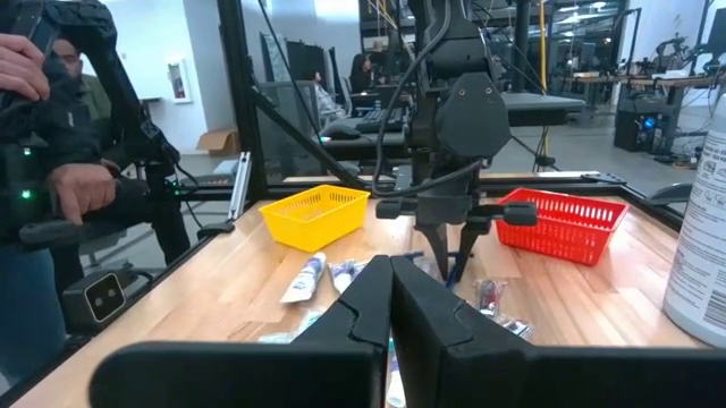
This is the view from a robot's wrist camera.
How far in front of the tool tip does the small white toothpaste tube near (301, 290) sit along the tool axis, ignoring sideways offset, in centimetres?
Still 26.6 cm.
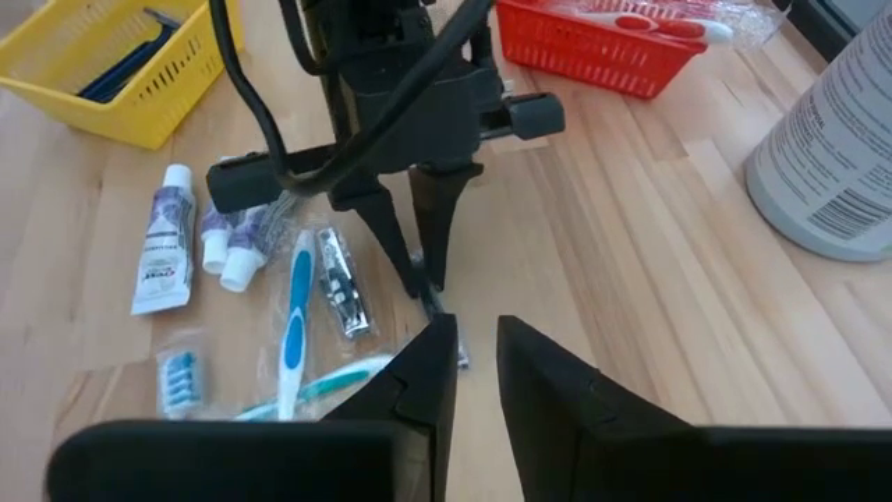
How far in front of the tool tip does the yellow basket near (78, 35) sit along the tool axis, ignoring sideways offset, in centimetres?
Still 28.2 cm.
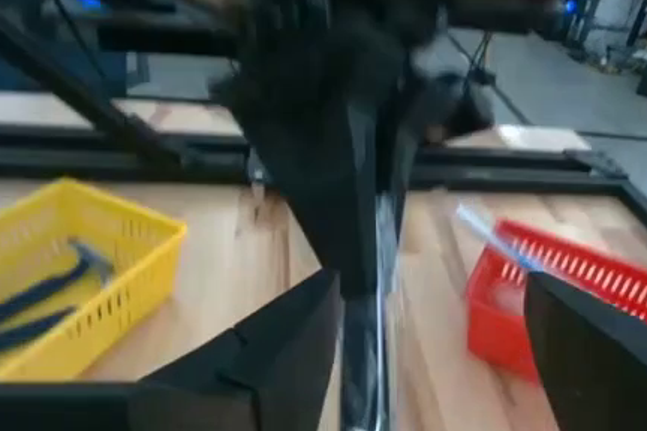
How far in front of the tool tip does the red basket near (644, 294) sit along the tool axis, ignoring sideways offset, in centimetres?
Still 23.5 cm.
